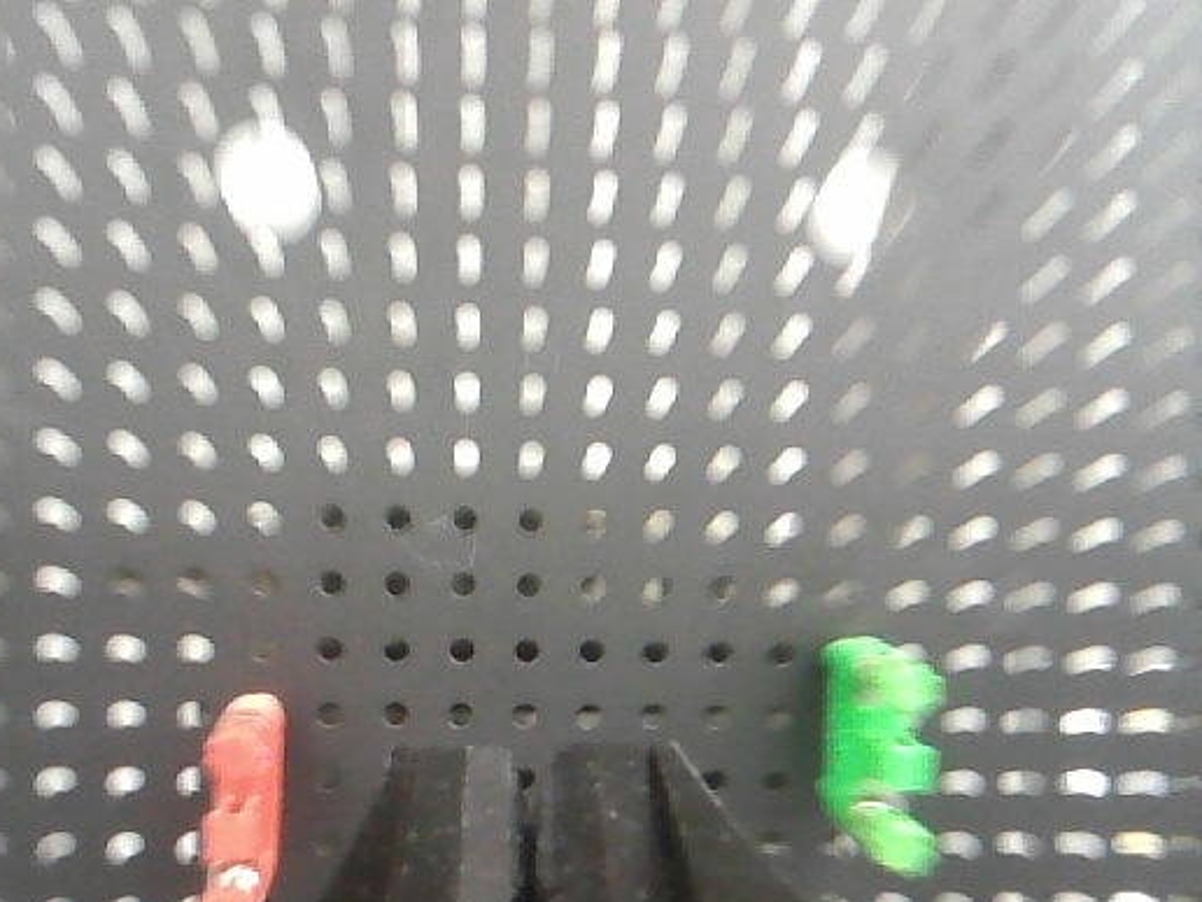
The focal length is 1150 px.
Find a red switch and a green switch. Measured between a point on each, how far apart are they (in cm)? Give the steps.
Red switch: pixel (243, 821), depth: about 24.5 cm
Green switch: pixel (881, 751), depth: about 24.8 cm
Difference across the image: about 13.6 cm
Depth difference = 24.8 - 24.5 = 0.3 cm
Straight-line distance = sqrt(difference across the image^2 + depth difference^2) = sqrt(13.6^2 + 0.3^2) = 13.6 cm
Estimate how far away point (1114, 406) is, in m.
0.286
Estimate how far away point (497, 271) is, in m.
0.271
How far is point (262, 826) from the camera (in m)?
0.251
